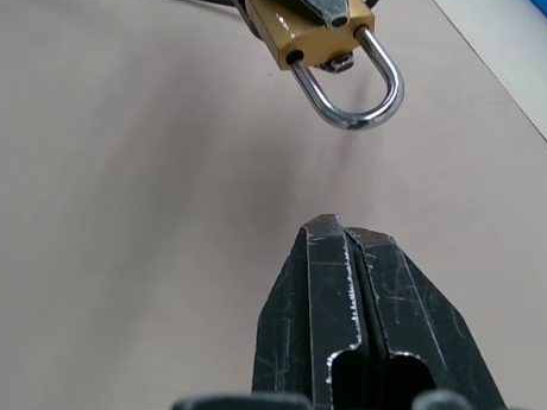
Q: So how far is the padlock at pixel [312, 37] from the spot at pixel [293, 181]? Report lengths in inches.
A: roughly 4.1 in
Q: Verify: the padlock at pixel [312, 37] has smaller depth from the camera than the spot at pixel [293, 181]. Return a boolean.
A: true
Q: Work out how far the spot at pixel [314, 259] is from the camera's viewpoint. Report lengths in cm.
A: roughly 7.5 cm
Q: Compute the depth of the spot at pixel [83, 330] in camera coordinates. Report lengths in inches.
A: roughly 6.5 in
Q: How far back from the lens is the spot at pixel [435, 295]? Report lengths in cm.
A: roughly 7.0 cm
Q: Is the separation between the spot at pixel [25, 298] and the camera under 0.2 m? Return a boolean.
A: true
